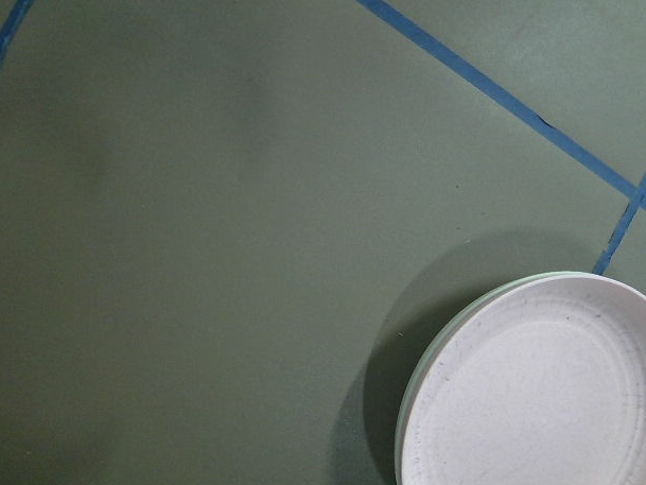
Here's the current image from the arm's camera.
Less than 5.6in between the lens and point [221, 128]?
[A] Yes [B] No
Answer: [B] No
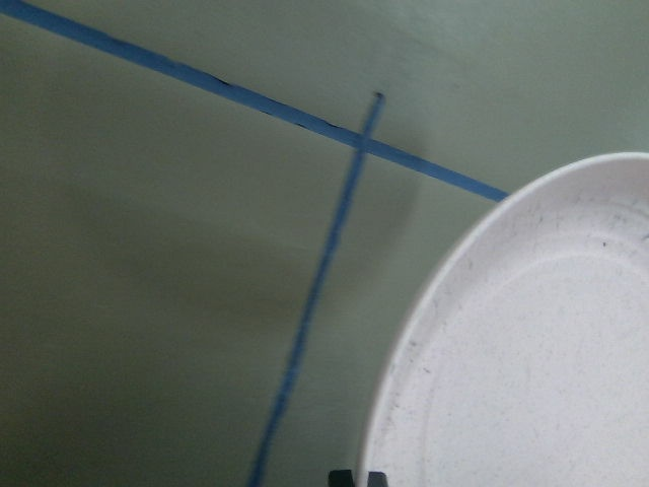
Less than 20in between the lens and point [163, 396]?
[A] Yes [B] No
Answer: [A] Yes
